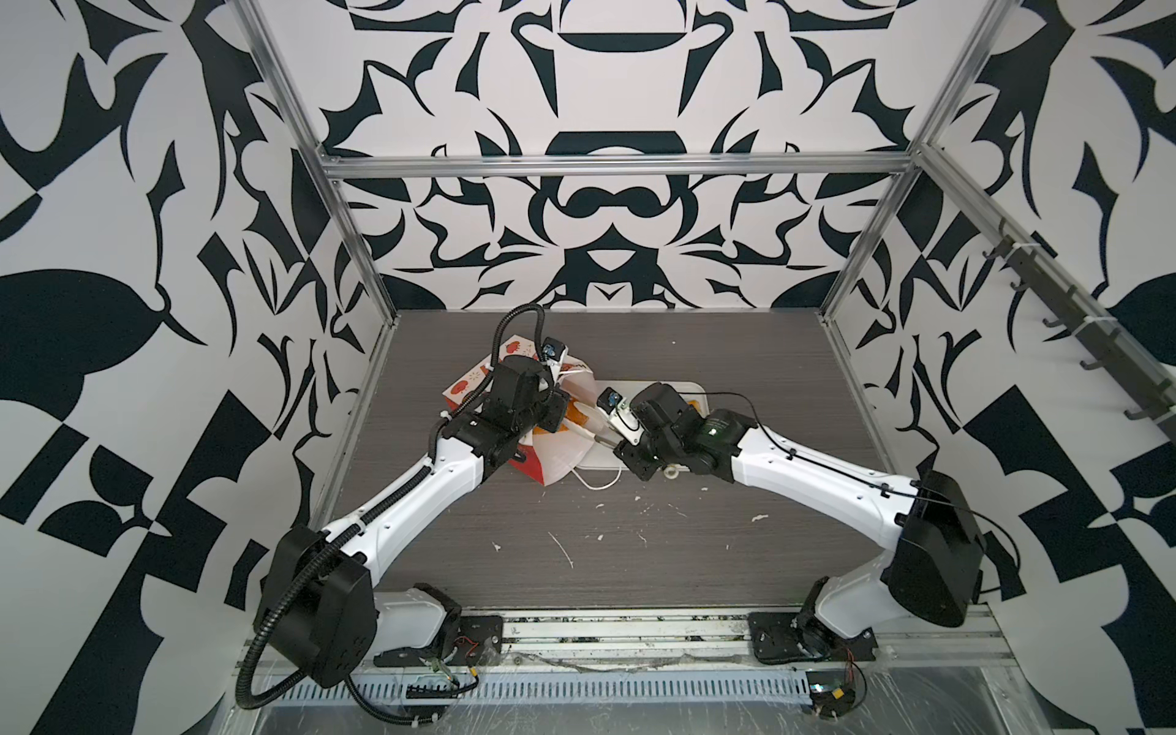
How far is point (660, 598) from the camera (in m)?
0.798
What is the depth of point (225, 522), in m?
0.719
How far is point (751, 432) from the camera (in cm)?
56.5
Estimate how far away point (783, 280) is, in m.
1.201
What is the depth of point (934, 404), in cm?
90.0
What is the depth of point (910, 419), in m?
0.966
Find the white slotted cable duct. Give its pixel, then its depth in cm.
(599, 685), 71.5 cm
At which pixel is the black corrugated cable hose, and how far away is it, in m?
(245, 674), 0.355 m
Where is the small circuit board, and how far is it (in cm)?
(832, 694), 70.9 cm
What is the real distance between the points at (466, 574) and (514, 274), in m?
0.699
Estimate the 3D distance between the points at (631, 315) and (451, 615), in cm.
85.4
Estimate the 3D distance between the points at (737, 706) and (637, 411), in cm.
47.8
